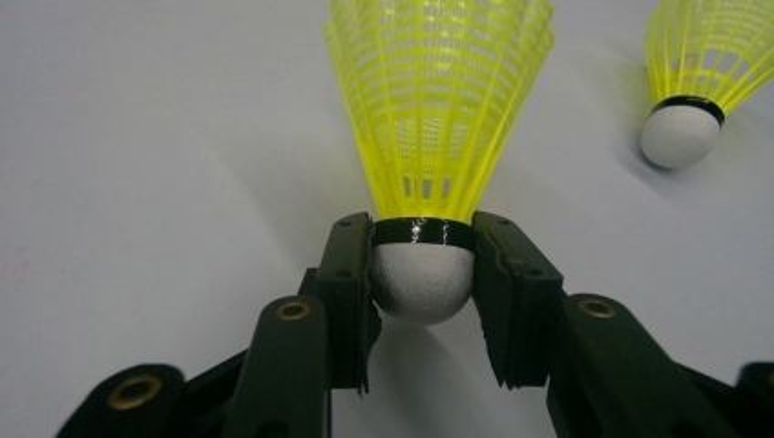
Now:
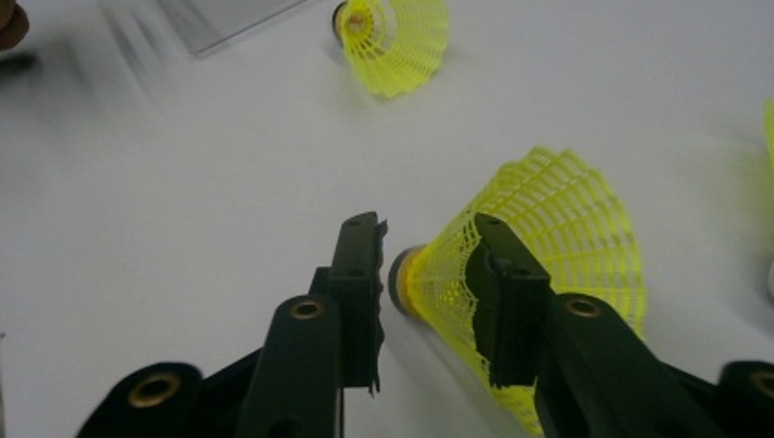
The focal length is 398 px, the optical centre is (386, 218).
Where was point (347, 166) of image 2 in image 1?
[296, 21]
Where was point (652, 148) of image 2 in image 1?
[565, 50]
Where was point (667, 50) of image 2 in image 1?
out of view
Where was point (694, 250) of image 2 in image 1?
[593, 121]
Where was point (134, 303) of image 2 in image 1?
[32, 110]
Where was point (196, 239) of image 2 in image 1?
[117, 60]
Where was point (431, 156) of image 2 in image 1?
hidden
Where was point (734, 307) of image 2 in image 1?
[618, 159]
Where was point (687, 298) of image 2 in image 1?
[587, 151]
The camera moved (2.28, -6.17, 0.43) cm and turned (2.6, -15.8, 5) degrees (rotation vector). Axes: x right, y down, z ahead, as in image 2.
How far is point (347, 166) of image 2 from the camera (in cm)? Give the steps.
Match in image 1: (296, 21)
Lens distortion: small
With the camera's turn undone = (296, 21) rotated by (-2.6, 15.8, -5) degrees = (393, 52)
Parallax in y = 52 − 166 = -114 px
Pixels from centre = 52 − 218 = -166 px
Depth = (focal length × move down − pixels from centre × move ahead) / parallax = (398 × (-6.17) − (-166) × 0.43) / (-114) = (-2455.66 − (-71.38)) / (-114) = -2384.28 / (-114) = 20.9 cm
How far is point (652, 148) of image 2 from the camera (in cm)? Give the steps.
Match in image 1: (565, 50)
Lens distortion: small
With the camera's turn undone = (565, 50) rotated by (-2.6, 15.8, -5) degrees = (695, 20)
Parallax in y = 20 − 148 = -128 px
Pixels from centre = 20 − 218 = -198 px
Depth = (focal length × move down − pixels from centre × move ahead) / parallax = (398 × (-6.17) − (-198) × 0.43) / (-128) = (-2455.66 − (-85.14)) / (-128) = -2370.52 / (-128) = 18.5 cm
